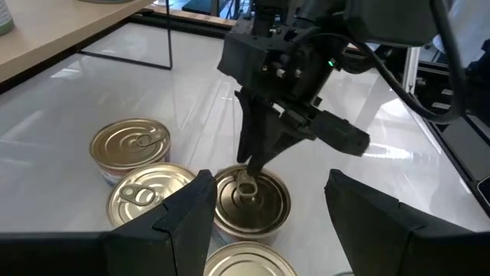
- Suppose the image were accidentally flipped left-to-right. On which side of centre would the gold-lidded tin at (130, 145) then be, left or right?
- Right.
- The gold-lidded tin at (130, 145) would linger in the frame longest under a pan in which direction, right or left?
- Left.
